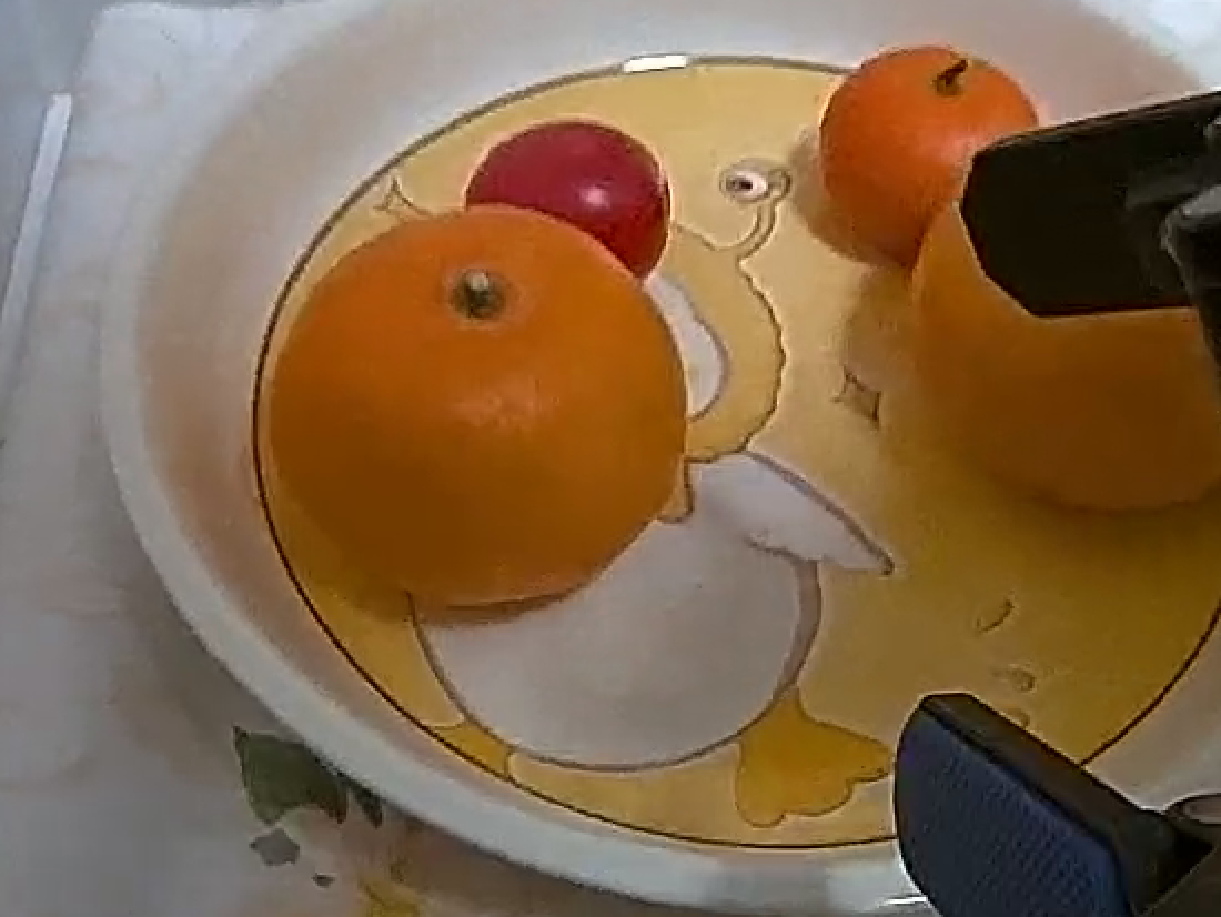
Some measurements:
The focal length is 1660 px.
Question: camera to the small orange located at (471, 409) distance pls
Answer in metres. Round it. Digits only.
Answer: 0.21

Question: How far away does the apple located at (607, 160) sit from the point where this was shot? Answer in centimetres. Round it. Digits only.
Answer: 26

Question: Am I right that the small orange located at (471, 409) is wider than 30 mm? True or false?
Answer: true

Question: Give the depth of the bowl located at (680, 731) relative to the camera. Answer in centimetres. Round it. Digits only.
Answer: 22

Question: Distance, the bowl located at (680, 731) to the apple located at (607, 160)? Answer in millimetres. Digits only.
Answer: 93

